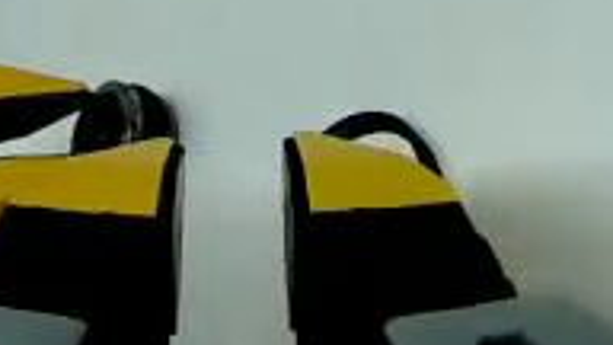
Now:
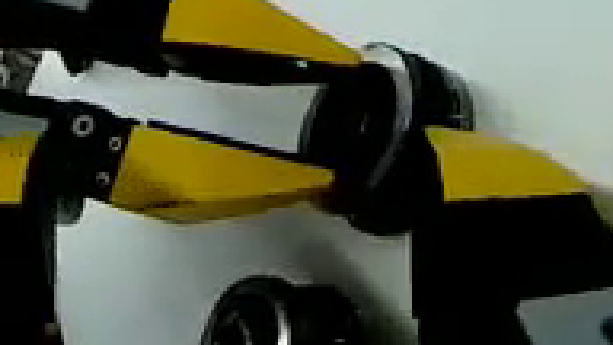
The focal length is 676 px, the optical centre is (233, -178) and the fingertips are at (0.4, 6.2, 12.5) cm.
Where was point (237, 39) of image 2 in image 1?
[14, 91]
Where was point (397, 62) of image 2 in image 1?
[123, 92]
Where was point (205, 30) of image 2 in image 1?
out of view
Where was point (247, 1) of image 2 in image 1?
[14, 73]
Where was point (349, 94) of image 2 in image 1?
[93, 118]
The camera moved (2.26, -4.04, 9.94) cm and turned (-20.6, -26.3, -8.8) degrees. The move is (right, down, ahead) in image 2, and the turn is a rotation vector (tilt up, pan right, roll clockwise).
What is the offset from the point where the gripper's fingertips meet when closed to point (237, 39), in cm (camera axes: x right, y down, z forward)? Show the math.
Match in image 1: (14, 91)
Lens distortion: too large to triangulate
Estimated depth ~ 14.8 cm
Right of the camera = (x - centre x) * depth / focal length = (237 - 233) * 14.8 / 676 = 0.1 cm
Down from the camera = (y - centre y) * depth / focal length = (39 - (-178)) * 14.8 / 676 = 4.8 cm
Offset = (right, down, depth) - fingertips = (0.1, 4.8, 14.8) - (0.4, 6.2, 12.5) = (-0.3, -1.4, 2.3) cm
Is that point where the fingertips would close? no
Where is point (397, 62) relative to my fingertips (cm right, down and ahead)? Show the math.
Match in image 1: (123, 92)
Lens distortion: noticeable, but triangulation still works here
With the camera's turn undone = (123, 92) rotated by (20.6, 26.3, 8.8) degrees = (419, -159)
Parallax in y = -159 - 62 = -221 px
Pixels from centre = -159 - (-178) = 19 px
Depth = (focal length * move down - pixels from centre * move ahead) / parallax = (676 * (-4.04) - 19 * 9.94) / (-221) = (-2731.04 - 188.86) / (-221) = -2919.9 / (-221) = 13.2 cm
Right of the camera ~ 3.4 cm
Down from the camera ~ 5.0 cm
Offset = (right, down, depth) - fingertips = (3.4, 5.0, 13.2) - (0.4, 6.2, 12.5) = (3.0, -1.2, 0.7) cm
Is that point where the fingertips would close? maybe
